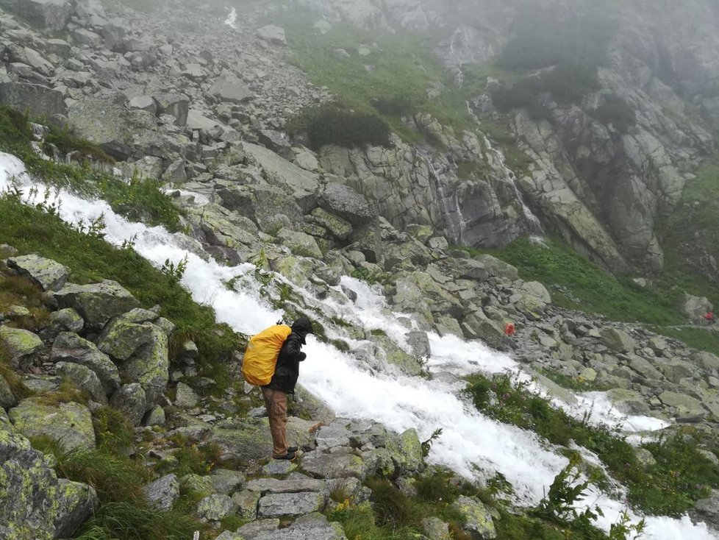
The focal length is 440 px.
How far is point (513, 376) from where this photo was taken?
15.9 meters

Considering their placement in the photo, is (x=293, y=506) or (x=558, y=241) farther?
(x=558, y=241)

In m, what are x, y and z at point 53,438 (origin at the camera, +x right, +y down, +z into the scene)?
(-3.33, 1.84, 4.76)

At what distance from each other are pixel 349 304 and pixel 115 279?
349 inches

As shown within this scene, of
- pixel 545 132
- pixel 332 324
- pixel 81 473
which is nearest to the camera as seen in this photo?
pixel 81 473

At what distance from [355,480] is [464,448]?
4.77m

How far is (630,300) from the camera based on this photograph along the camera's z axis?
29.9 m

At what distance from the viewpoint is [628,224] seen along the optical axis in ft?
121

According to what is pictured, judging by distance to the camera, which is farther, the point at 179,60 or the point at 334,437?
the point at 179,60

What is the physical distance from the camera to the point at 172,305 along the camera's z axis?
9305 millimetres

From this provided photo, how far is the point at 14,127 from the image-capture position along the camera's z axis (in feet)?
43.9

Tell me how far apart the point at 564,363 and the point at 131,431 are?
1777 cm

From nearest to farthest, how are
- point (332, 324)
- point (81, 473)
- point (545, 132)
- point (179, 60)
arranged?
point (81, 473), point (332, 324), point (179, 60), point (545, 132)

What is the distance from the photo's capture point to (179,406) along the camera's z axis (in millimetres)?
7484

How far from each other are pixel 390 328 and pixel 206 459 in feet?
36.3

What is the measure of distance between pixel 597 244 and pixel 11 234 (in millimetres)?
36832

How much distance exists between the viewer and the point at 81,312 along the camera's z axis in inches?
294

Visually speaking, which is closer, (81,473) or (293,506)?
(81,473)

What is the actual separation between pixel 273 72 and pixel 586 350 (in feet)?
105

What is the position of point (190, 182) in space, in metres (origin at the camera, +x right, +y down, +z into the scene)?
(-7.54, -3.93, 19.55)

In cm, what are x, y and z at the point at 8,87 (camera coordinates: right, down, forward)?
(-1364, -710, 1698)

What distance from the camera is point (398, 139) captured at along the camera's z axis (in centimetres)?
3262

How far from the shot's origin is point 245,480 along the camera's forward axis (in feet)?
19.0
